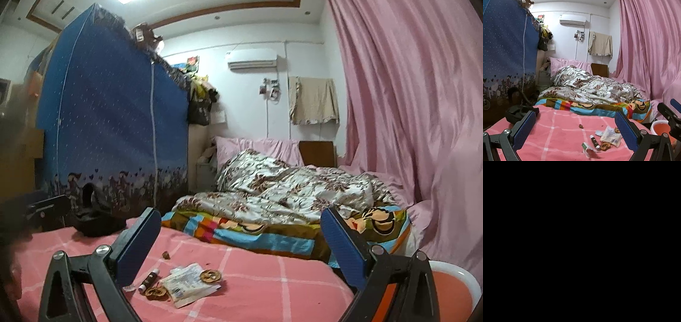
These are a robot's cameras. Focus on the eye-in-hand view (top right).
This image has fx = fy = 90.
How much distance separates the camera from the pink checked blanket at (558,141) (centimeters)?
20.6 cm

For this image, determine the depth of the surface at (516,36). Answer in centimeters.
81.1 cm

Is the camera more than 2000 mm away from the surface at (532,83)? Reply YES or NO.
NO

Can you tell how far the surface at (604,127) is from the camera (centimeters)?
31.4 cm

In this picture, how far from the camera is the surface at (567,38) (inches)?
102.8 in

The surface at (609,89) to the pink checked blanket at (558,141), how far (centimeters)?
97.4 cm

